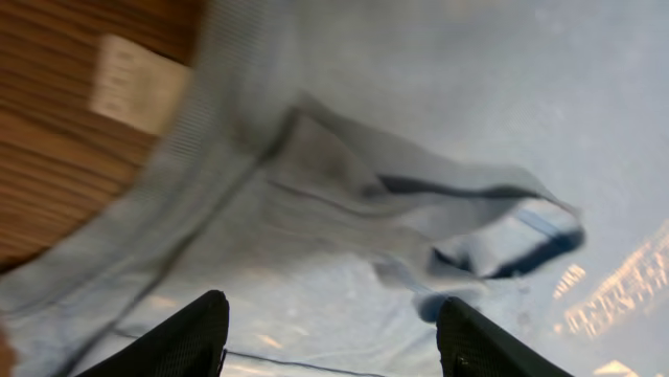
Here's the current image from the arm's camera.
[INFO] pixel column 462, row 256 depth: 16.1 cm
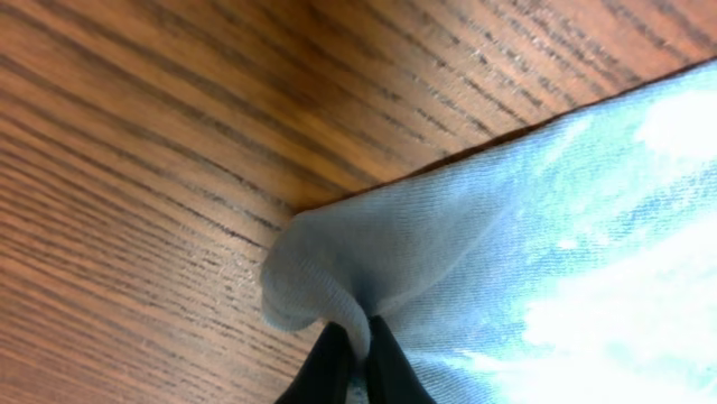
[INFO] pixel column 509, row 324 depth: 9.7 cm
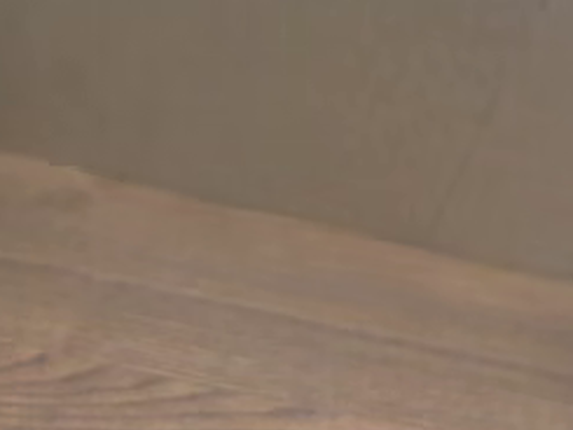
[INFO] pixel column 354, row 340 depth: 48.4 cm
